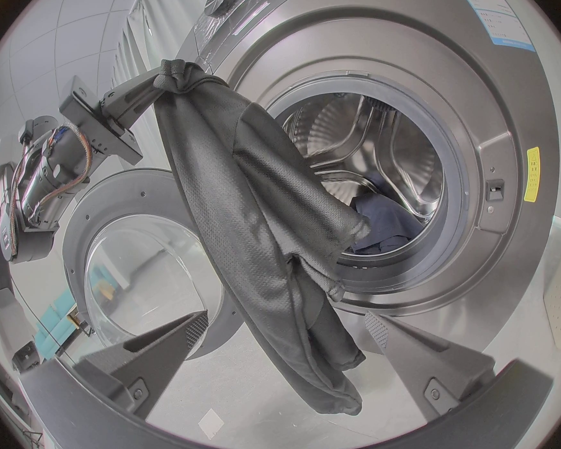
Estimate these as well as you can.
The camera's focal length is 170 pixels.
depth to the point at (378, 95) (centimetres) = 11.6
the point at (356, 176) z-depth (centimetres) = 43.6
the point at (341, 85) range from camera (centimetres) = 12.9
